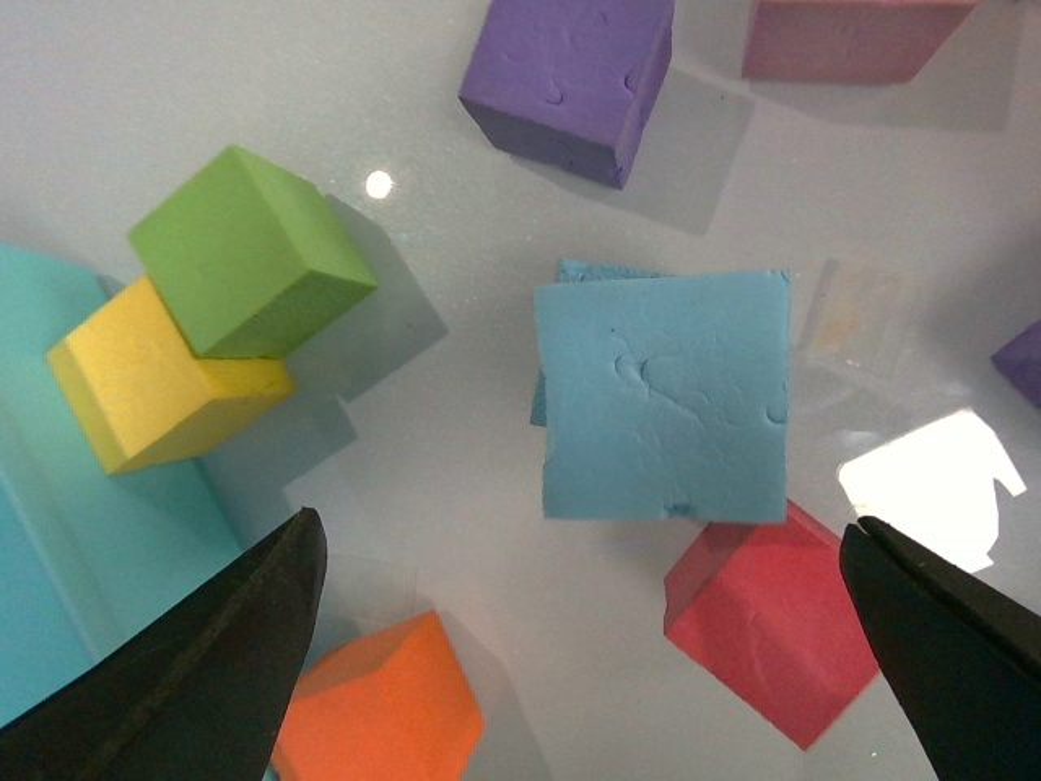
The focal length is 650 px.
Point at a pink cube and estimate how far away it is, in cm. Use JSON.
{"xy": [854, 41], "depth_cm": 23.0}
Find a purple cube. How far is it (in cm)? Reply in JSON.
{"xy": [565, 74], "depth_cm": 22.0}
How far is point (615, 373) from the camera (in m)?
0.17
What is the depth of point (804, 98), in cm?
26.4
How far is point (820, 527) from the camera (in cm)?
25.3
